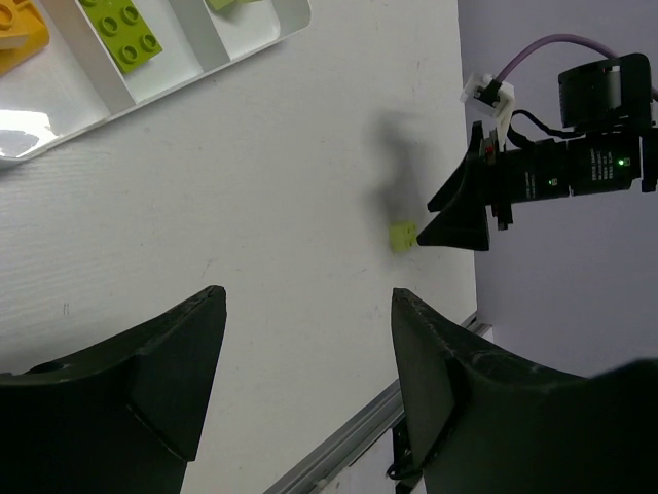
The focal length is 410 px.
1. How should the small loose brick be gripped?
Gently, by two opposite sides.
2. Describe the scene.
A robot's wrist camera looks down at a pale tabletop, with its own dark gripper fingers at the bottom edge. A divided white tray holding toy bricks sits at the upper left. At the right, another black gripper reaches toward a small brick lying on the table.
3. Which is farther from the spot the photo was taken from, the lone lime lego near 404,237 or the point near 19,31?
Farther: the lone lime lego
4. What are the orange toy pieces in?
The white divided tray.
